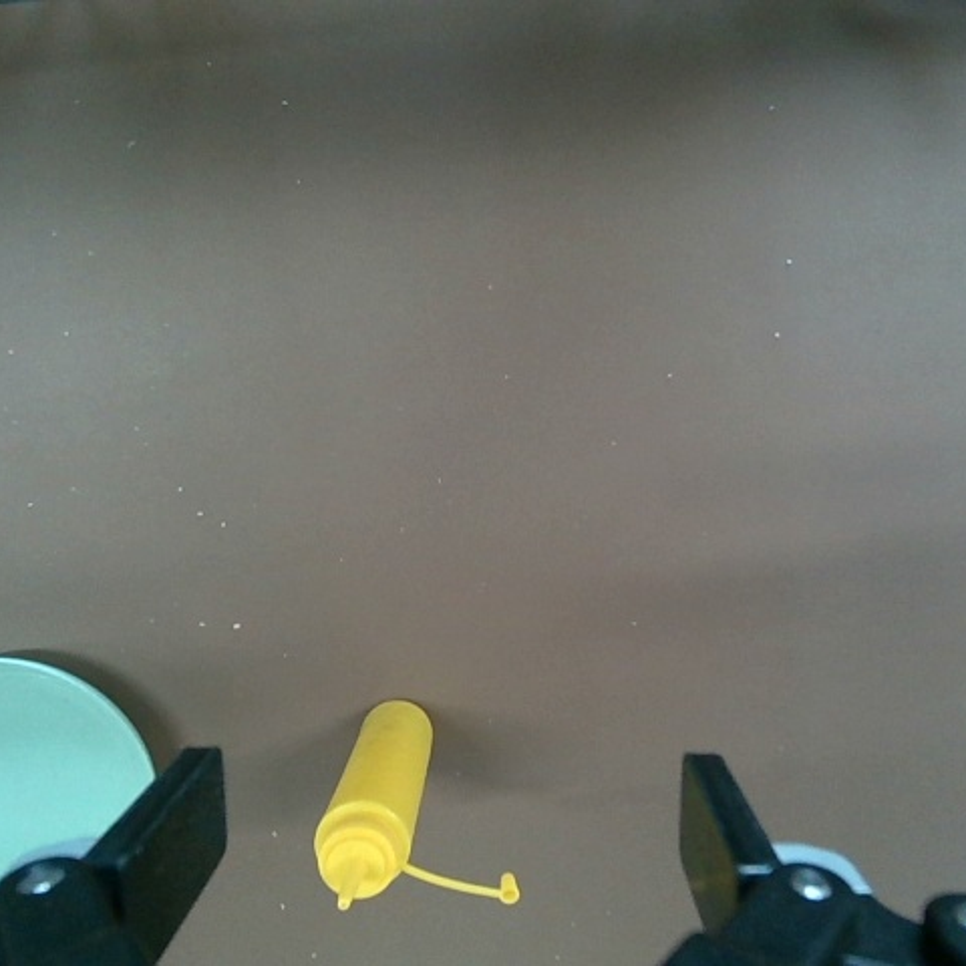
lateral gap to the yellow mustard bottle:
Left 5.8 cm
the yellow mustard bottle camera range:
37.6 cm
gripper line to the yellow mustard bottle, vertical (wrist cam):
Down 13.1 cm
